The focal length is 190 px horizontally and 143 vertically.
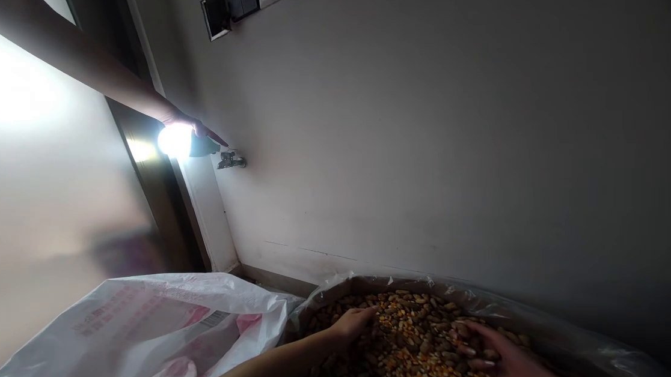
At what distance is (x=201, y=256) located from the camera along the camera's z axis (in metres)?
0.659

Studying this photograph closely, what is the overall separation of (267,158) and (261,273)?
66.3 centimetres

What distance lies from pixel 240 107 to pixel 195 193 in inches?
16.82

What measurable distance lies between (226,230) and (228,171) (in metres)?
0.346

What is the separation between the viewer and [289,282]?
73.9 centimetres

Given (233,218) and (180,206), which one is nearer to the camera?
(180,206)

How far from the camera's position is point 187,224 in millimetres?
604

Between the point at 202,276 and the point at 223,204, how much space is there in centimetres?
40.2

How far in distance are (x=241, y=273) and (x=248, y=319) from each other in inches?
20.17

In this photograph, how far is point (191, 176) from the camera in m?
0.583

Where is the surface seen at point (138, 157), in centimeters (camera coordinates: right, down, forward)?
(-60.3, -12.9, 47.5)

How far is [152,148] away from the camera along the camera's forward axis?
493 mm

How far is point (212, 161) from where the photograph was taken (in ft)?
2.117

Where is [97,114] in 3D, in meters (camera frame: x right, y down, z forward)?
(-0.637, -0.268, 0.393)

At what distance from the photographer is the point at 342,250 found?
1.990ft

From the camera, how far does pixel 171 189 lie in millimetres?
551

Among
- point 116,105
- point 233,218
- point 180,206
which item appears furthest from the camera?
point 233,218

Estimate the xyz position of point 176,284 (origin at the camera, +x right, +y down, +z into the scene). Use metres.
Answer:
(-0.326, 0.268, 0.330)

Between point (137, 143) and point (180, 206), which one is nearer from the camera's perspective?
point (137, 143)

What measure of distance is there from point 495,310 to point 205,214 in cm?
86.9

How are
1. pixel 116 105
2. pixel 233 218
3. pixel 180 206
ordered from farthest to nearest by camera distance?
pixel 233 218
pixel 180 206
pixel 116 105

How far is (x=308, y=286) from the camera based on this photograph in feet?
2.318

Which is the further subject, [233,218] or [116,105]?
[233,218]
